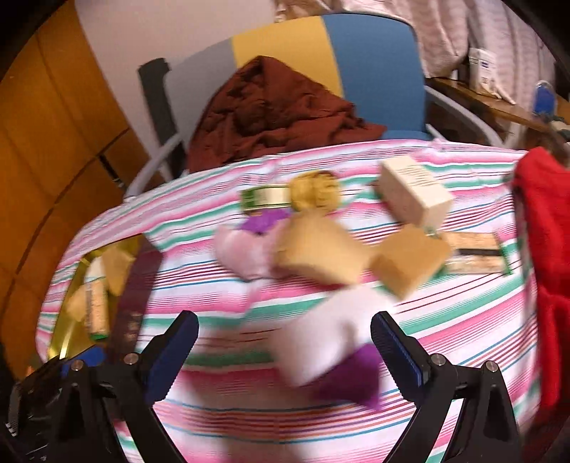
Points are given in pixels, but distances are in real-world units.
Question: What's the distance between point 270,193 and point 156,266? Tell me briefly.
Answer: About 20.1 centimetres.

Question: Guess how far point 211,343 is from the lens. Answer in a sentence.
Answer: It's 20.6 centimetres away.

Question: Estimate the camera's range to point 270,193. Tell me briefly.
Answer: Roughly 26.0 centimetres from the viewpoint.

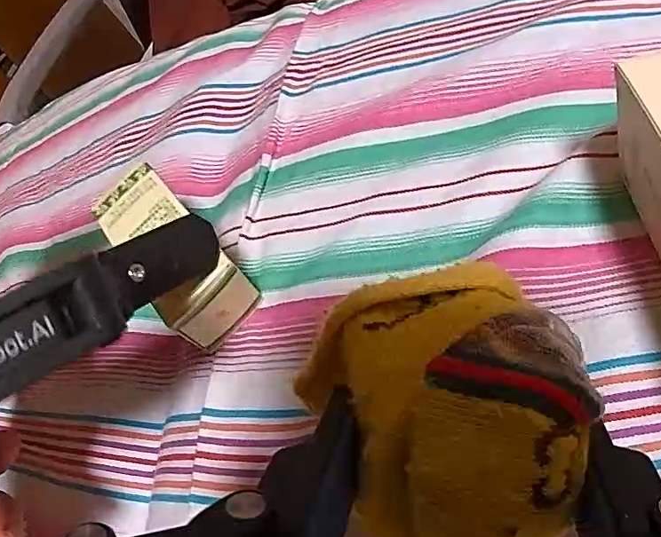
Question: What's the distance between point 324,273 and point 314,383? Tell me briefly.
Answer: About 6.8 centimetres.

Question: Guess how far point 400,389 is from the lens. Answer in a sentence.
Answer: It's 10.3 centimetres away.

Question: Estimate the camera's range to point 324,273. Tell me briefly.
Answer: Roughly 19.4 centimetres from the viewpoint.

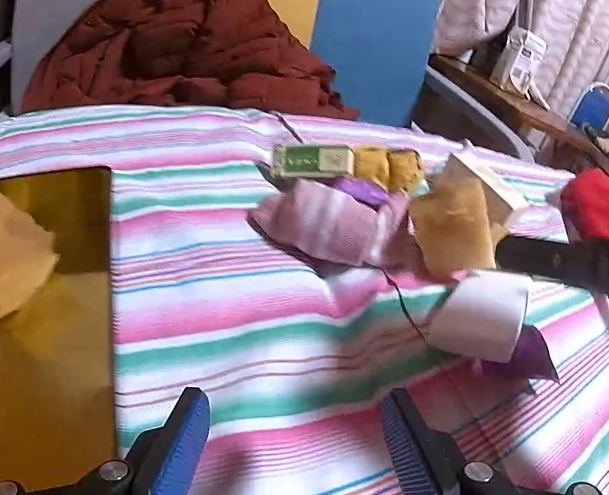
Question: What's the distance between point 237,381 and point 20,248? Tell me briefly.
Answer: About 15.0 centimetres.

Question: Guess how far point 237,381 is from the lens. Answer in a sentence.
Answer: It's 19.5 centimetres away.

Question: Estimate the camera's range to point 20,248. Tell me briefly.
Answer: Roughly 18.1 centimetres from the viewpoint.

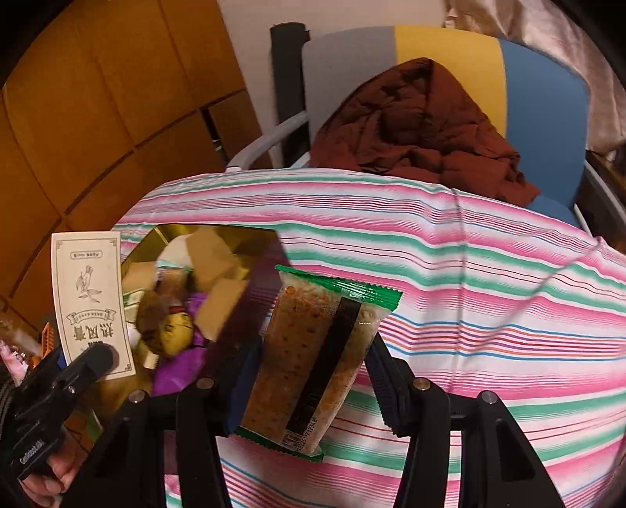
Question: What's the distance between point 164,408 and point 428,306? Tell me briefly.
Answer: About 22.6 centimetres.

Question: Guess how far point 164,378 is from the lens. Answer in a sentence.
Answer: It's 18.7 centimetres away.

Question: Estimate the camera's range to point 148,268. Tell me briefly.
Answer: Roughly 30.2 centimetres from the viewpoint.

